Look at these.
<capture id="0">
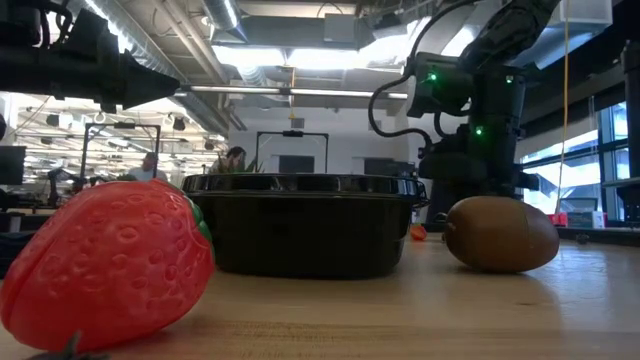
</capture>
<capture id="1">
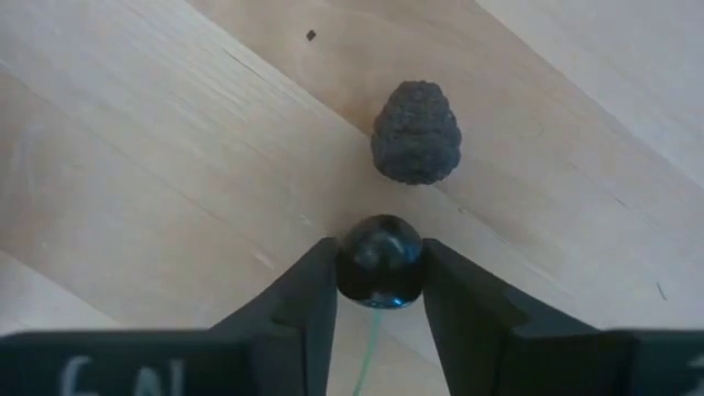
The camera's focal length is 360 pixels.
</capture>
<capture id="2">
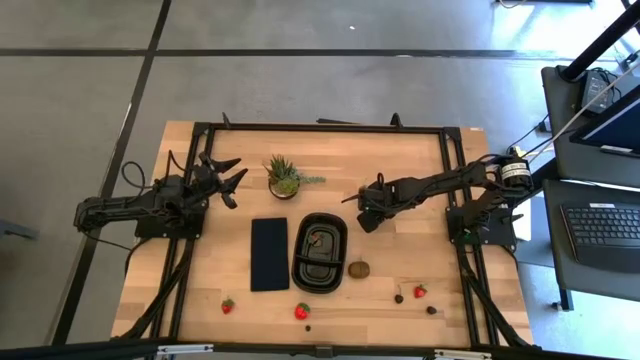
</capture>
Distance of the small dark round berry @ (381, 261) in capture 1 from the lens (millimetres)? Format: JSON {"answer_mm": 94}
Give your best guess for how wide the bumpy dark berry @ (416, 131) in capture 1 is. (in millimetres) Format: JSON {"answer_mm": 22}
